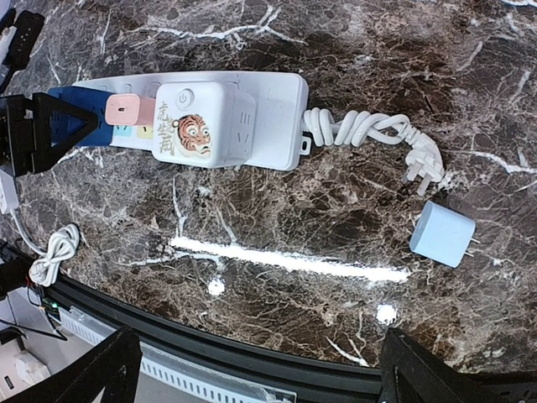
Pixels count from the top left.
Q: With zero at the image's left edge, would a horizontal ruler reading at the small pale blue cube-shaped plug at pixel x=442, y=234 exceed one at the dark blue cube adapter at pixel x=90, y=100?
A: yes
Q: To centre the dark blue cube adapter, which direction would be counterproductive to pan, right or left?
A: right
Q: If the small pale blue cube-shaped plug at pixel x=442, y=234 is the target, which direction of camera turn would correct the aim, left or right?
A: right
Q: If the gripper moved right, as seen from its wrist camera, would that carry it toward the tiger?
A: no
